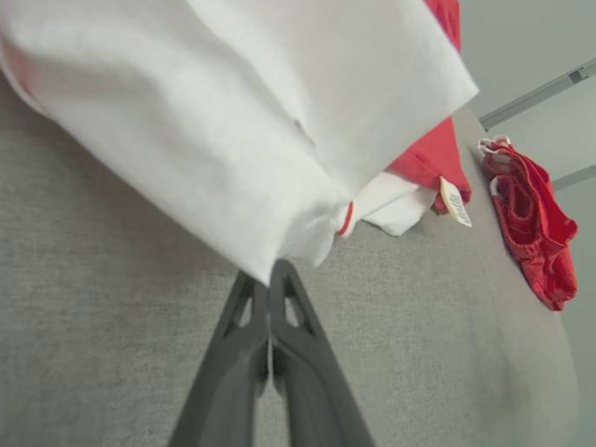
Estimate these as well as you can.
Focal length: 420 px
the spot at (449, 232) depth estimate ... 327 millimetres
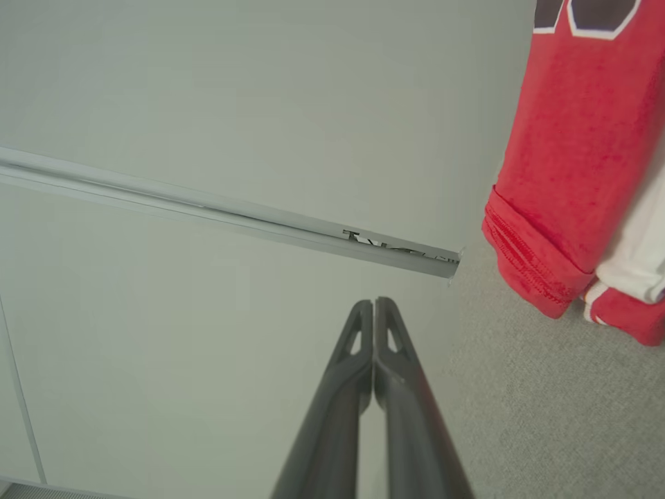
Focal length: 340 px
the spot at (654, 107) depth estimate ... 125 millimetres
